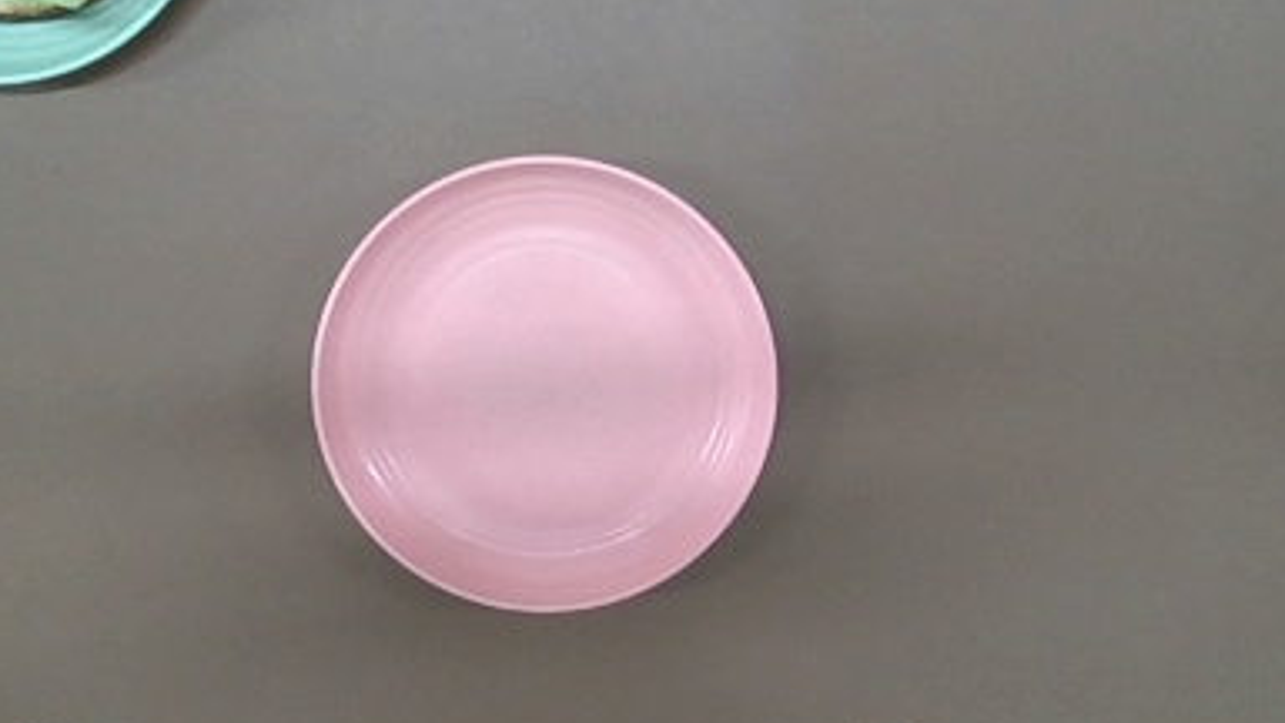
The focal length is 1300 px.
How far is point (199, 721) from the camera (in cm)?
60.0
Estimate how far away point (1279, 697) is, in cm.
59.2
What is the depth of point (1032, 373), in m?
0.57
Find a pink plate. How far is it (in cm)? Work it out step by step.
Pixel: (543, 369)
Opposite edges: (316, 384), (774, 384)
Apparent span = 774 − 316 = 458 px
True span ≈ 19.7 cm
Depth = focal length × true span / apparent span = 1300 × 19.7 / 458 = 55.9 cm
